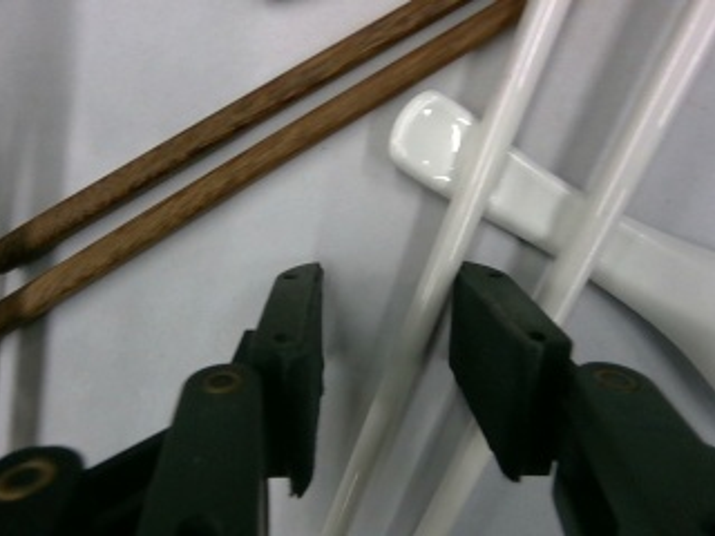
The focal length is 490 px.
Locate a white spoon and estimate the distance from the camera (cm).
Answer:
[658, 278], 10.4 cm

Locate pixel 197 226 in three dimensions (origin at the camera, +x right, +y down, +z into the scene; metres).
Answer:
(-0.037, -0.010, 0.111)

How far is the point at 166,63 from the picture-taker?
10.8 centimetres

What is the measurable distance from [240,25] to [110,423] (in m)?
0.098

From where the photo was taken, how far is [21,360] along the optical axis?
0.115 meters

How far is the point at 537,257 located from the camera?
108mm

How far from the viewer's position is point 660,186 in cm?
10.6

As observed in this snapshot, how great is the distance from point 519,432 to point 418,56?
0.075m

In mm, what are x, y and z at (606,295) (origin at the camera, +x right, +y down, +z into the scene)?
(55, 6, 108)

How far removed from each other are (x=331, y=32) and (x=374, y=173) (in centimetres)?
3.2

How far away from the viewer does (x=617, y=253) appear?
0.344ft

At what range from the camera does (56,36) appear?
0.355 ft

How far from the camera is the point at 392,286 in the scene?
0.360 ft

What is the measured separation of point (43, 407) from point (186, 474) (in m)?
0.088

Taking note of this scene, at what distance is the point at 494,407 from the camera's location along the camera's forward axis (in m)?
0.075
